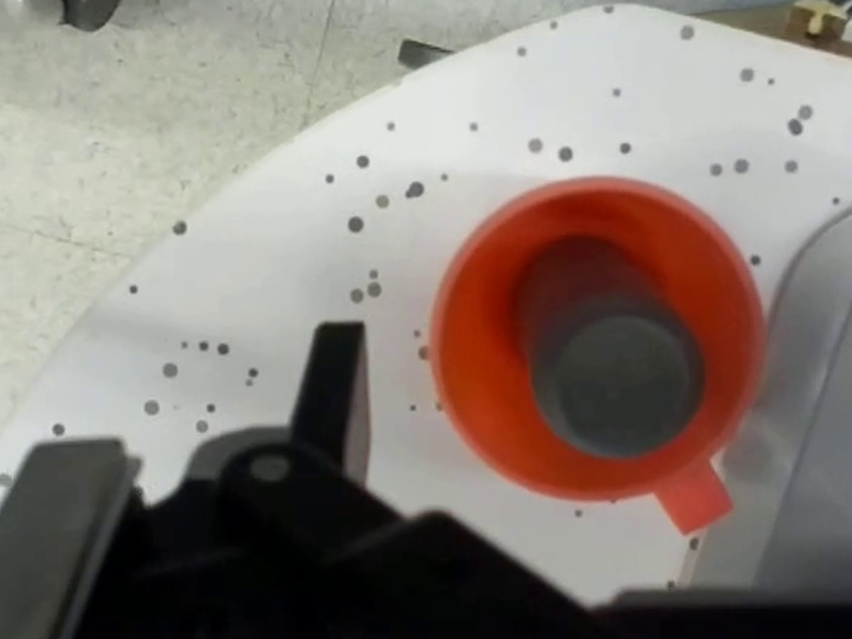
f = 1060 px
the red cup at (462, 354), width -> Something like 5.6cm.
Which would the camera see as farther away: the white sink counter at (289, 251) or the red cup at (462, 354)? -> The white sink counter sits farther back.
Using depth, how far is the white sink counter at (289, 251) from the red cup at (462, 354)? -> Roughly 5.7cm.
